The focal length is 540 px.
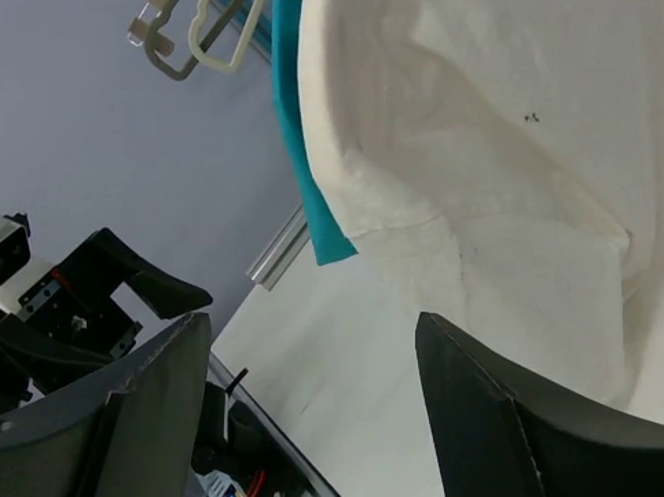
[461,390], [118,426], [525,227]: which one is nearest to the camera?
[118,426]

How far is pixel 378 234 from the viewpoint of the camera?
280 mm

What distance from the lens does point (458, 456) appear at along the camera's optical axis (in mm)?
106

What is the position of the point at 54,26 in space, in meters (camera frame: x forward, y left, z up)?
(0.703, 0.371, 0.296)

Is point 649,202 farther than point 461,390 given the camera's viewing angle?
Yes

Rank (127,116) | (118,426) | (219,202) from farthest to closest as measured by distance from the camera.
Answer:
(219,202) > (127,116) > (118,426)

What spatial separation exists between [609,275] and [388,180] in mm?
191

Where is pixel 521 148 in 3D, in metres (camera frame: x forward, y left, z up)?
(0.312, -0.109, 0.057)

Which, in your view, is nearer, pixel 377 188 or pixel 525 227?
pixel 377 188

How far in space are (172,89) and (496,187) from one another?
63.1 cm

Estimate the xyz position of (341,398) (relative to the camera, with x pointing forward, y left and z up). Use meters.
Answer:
(0.660, -0.011, -0.185)

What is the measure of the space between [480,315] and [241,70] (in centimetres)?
66.4

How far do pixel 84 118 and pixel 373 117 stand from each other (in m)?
0.627

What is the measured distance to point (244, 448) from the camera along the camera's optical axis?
637 mm

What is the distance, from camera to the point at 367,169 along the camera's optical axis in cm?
26.1

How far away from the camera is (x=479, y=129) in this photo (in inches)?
11.71

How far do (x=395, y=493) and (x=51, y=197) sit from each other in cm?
61.0

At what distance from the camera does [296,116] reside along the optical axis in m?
0.404

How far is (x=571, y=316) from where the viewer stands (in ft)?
1.137

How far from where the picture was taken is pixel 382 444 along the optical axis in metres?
0.584

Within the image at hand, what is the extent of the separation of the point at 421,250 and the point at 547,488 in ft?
0.742

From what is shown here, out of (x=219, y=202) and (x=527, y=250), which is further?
(x=219, y=202)

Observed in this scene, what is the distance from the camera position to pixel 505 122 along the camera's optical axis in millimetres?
302
